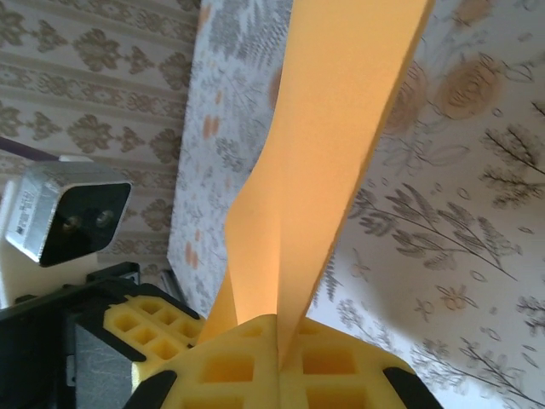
viewer distance to the paper @ (341, 128) ... 6.5 cm
pixel (185, 79) distance from lens ... 63.8 cm
z offset pixel (108, 45) from pixel (46, 273) ... 39.8 cm
